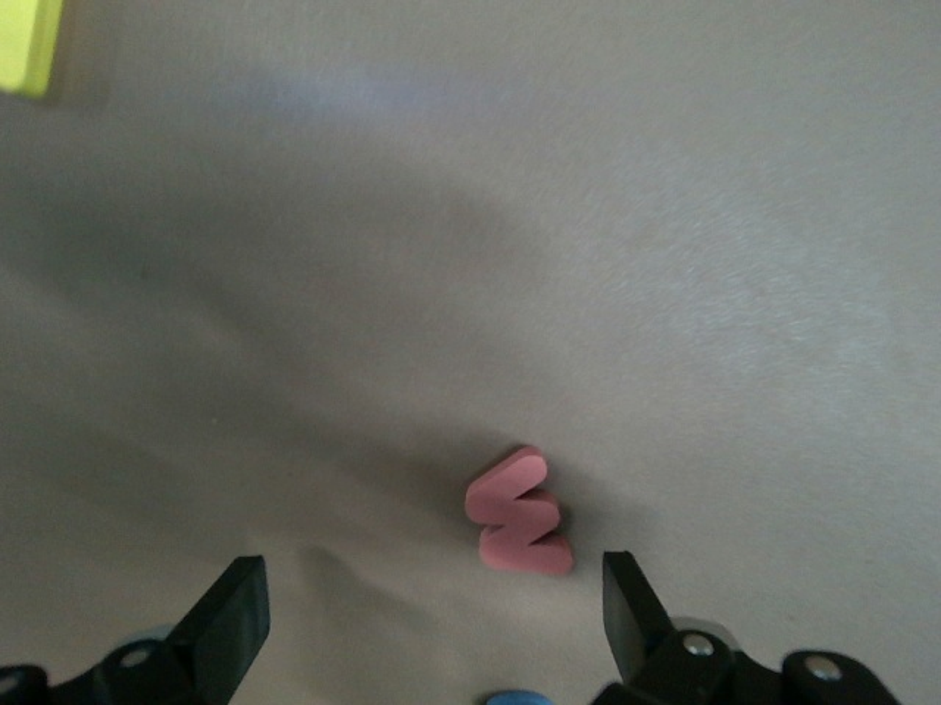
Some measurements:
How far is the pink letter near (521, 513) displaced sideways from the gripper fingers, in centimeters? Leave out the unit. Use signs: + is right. +2.3
